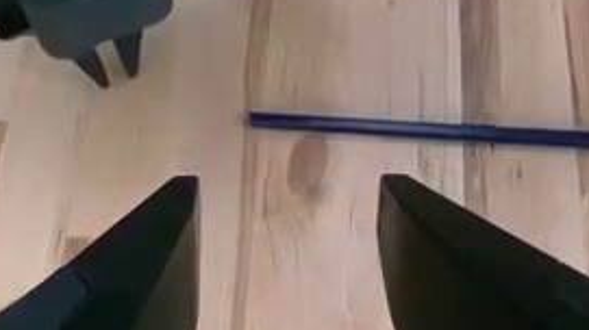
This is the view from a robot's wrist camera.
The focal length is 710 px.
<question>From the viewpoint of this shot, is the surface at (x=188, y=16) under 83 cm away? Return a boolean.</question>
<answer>true</answer>
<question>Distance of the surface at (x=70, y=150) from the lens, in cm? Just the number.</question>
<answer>33.7</answer>
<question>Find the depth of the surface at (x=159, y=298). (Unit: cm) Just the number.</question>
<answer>7.2</answer>
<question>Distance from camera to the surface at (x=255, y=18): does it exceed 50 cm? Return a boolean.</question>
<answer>false</answer>
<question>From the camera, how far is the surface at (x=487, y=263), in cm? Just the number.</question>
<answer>8.0</answer>
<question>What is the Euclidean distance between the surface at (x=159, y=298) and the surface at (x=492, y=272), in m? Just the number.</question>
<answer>0.034</answer>
